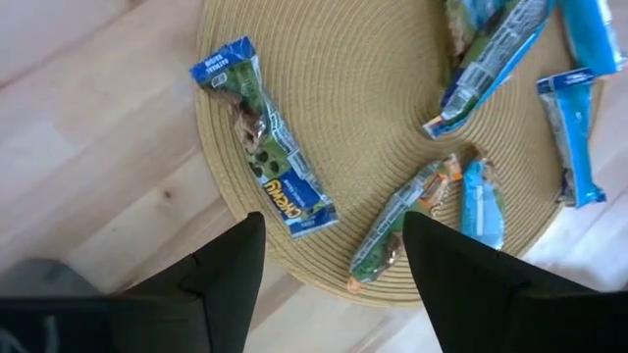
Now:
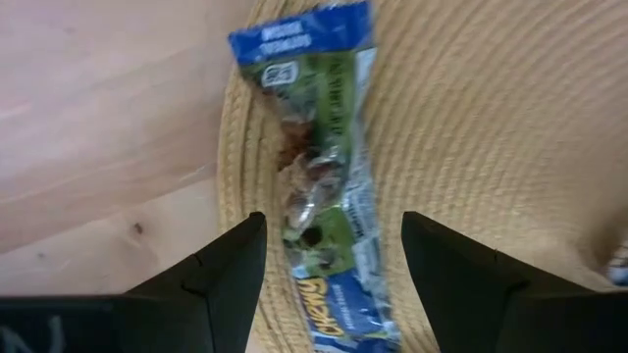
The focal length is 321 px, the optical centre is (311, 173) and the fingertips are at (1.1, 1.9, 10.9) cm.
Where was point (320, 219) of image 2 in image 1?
[264, 148]
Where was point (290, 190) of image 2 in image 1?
[243, 133]
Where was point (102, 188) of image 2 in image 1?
[142, 176]
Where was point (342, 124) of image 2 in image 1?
[255, 92]
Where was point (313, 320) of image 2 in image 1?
[282, 210]
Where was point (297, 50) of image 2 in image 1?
[223, 66]
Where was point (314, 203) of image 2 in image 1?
[257, 136]
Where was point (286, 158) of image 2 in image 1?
[235, 117]
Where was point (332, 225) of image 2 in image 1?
[271, 149]
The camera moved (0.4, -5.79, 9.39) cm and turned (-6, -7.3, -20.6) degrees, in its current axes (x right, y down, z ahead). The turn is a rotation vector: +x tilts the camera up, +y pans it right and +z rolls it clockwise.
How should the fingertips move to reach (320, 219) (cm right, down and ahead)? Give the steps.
Same point in image 1: (264, 148)
Lens distortion: small
Without the rotation = (264, 148) rotated by (6, 7.3, 20.6) degrees = (322, 107)
Disparity in y = 107 - 219 = -112 px
Pixels from centre = 107 - 173 = -66 px
Depth = (focal length * move down - pixels from centre * move ahead) / disparity = (321 * (-5.79) - (-66) * 9.39) / (-112) = (-1858.59 - (-619.74)) / (-112) = -1238.85 / (-112) = 11.1 cm
Right of the camera = (x - centre x) * depth / focal length = (320 - 311) * 11.1 / 321 = 0.3 cm
Down from the camera = (y - centre y) * depth / focal length = (219 - 173) * 11.1 / 321 = 1.6 cm
From the fingertips = (right, down, depth) - fingertips = (0.3, 1.6, 11.1) - (1.1, 1.9, 10.9) = (-0.8, -0.3, 0.2) cm
Between the fingers? yes
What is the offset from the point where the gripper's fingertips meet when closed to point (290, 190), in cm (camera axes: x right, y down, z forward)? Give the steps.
Same point in image 1: (243, 133)
Lens distortion: small
Without the rotation = (243, 133) rotated by (6, 7.3, 20.6) degrees = (307, 85)
Disparity in y = 85 - 190 = -105 px
Pixels from centre = 85 - 173 = -88 px
Depth = (focal length * move down - pixels from centre * move ahead) / disparity = (321 * (-5.79) - (-88) * 9.39) / (-105) = (-1858.59 - (-826.32)) / (-105) = -1032.27 / (-105) = 9.8 cm
Right of the camera = (x - centre x) * depth / focal length = (290 - 311) * 9.8 / 321 = -0.6 cm
Down from the camera = (y - centre y) * depth / focal length = (190 - 173) * 9.8 / 321 = 0.5 cm
From the fingertips = (right, down, depth) - fingertips = (-0.6, 0.5, 9.8) - (1.1, 1.9, 10.9) = (-1.7, -1.4, -1.1) cm
Between the fingers? maybe
